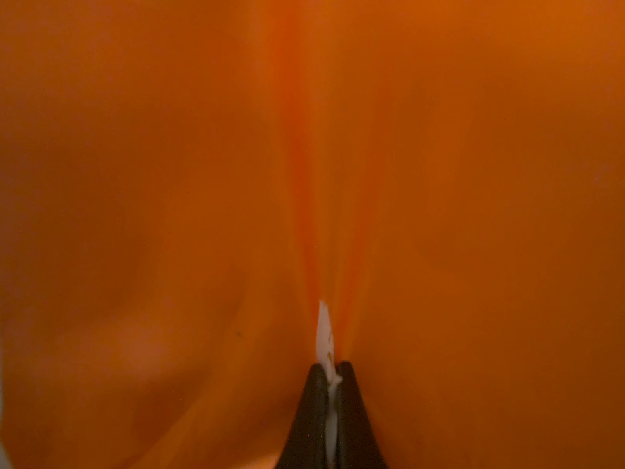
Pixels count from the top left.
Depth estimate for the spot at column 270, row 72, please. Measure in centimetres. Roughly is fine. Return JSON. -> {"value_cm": 10}
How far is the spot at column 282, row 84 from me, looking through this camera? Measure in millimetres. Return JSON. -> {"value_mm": 102}
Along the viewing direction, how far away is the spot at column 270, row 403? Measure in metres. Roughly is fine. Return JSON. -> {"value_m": 0.11}
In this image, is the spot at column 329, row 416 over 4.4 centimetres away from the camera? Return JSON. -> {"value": true}
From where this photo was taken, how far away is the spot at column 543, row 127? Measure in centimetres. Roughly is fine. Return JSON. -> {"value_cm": 10}
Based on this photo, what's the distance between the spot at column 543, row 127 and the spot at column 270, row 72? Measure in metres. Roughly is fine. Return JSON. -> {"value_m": 0.11}
